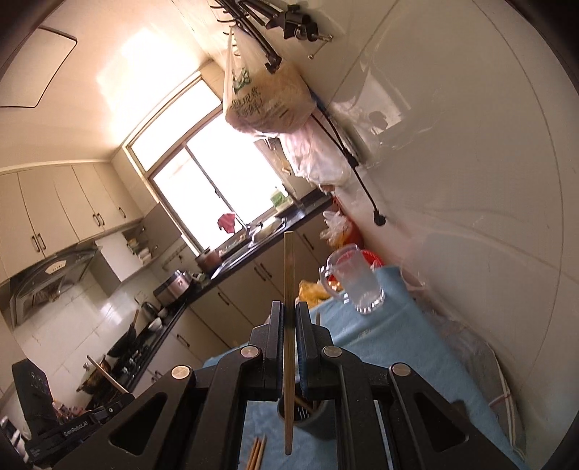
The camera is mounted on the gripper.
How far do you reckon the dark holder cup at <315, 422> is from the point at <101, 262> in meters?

1.94

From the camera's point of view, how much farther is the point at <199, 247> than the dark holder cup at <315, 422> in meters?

1.98

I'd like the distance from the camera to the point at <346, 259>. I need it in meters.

0.48

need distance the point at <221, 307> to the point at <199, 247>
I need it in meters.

0.80

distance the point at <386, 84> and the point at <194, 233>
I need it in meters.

2.24

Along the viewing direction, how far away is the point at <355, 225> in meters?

1.26

